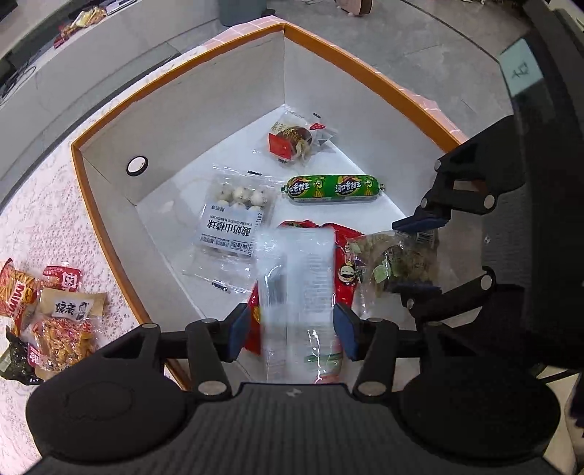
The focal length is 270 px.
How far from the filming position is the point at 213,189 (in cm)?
25.2

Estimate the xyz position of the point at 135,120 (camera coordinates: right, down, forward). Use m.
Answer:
(-0.125, -0.098, 0.173)

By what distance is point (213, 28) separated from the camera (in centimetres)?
100.0

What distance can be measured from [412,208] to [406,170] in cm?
4.0

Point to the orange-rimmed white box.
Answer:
(182, 110)

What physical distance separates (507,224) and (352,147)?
0.607 feet

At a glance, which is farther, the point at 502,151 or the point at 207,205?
the point at 207,205

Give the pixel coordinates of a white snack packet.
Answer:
[299,288]

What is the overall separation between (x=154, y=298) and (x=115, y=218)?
0.068 metres

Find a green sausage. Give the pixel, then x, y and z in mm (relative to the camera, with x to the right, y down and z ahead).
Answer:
(331, 188), at (35, -49, 238)

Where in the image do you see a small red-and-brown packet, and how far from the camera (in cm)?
(292, 140), 24.1 cm

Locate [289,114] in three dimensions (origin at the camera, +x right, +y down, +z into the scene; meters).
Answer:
(-0.004, -0.129, 0.251)

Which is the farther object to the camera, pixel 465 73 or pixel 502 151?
pixel 465 73

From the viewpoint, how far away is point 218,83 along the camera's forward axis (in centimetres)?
20.3

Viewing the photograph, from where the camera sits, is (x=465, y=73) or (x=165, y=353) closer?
(x=165, y=353)

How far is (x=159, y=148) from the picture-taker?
8.64 inches

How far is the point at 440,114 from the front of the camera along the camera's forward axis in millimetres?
321

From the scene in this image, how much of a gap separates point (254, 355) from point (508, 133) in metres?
0.231

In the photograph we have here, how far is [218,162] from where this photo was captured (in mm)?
265

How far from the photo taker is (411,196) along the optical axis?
231 millimetres

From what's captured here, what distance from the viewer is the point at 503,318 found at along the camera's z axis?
0.289 feet
